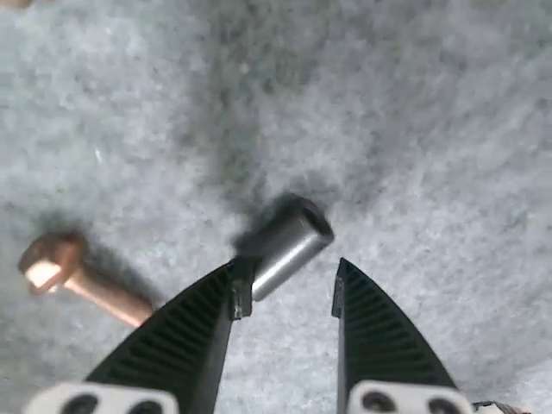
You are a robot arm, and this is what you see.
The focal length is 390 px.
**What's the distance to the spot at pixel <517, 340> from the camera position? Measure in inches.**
The camera is 7.7 inches from the spot at pixel <517, 340>.

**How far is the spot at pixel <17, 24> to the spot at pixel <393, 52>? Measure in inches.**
Just about 3.4 inches.

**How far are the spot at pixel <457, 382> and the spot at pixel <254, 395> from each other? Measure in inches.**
approx 4.4 inches

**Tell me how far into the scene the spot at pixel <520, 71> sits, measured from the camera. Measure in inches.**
The spot at pixel <520, 71> sits about 4.2 inches away.

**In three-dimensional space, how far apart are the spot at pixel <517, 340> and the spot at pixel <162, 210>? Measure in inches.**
Looks like 7.2 inches.

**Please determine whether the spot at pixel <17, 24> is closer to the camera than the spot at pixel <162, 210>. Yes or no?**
Yes.

